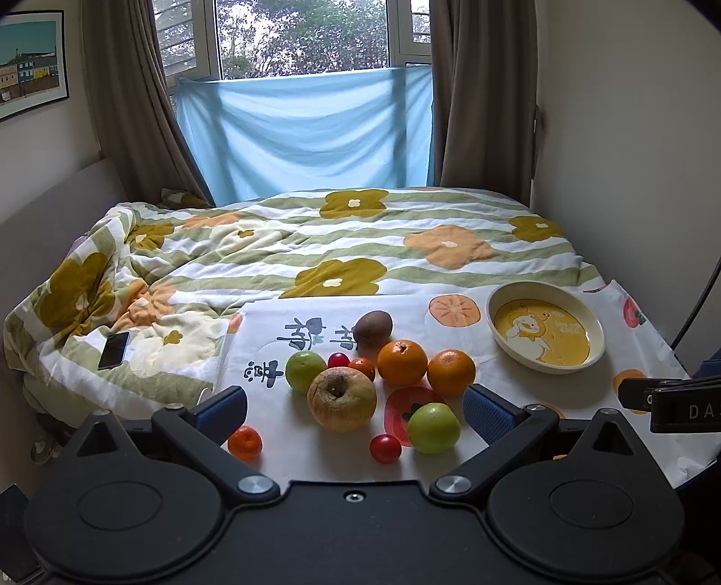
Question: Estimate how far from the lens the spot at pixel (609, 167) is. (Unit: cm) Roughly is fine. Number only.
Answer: 86

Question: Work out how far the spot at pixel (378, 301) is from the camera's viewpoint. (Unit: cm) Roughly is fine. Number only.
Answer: 54

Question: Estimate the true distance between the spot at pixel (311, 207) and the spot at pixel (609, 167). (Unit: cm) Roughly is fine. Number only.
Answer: 119

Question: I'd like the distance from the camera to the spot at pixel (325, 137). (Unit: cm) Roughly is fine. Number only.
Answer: 152

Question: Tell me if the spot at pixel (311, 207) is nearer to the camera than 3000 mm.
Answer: yep

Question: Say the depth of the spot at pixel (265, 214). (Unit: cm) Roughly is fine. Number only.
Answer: 128

